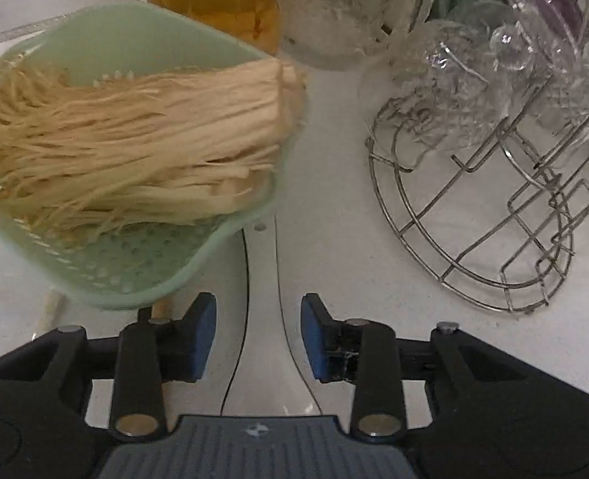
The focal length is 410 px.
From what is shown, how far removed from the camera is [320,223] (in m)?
0.223

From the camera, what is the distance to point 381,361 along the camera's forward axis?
0.085 metres

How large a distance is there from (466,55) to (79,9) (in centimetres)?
27.3

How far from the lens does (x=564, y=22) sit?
0.148 m

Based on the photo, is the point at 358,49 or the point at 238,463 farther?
the point at 358,49

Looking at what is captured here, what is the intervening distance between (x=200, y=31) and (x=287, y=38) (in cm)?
10.6

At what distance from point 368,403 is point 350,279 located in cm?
14.3

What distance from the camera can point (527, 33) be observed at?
144 mm

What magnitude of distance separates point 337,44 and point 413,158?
0.328ft

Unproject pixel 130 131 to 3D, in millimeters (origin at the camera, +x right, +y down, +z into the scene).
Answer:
(-60, -39, 140)

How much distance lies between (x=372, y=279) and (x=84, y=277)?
14.3 centimetres

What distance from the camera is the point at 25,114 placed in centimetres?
14.5

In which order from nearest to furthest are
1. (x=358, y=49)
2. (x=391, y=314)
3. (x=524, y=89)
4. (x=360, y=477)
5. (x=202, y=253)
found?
(x=360, y=477) < (x=202, y=253) < (x=524, y=89) < (x=391, y=314) < (x=358, y=49)

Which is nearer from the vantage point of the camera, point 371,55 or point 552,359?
point 552,359

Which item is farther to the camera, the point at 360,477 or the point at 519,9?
the point at 519,9

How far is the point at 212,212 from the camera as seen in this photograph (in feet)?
0.451

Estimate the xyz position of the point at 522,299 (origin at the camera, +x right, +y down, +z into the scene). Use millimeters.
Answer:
(144, 40, 231)

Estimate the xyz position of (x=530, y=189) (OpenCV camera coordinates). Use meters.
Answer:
(0.178, -0.034, 0.272)

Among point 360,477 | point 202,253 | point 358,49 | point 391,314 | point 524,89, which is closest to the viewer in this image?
point 360,477

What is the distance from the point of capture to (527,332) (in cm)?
22.2

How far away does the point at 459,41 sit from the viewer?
0.550 ft

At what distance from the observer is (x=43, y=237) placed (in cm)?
13.1

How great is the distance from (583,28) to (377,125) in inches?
5.88
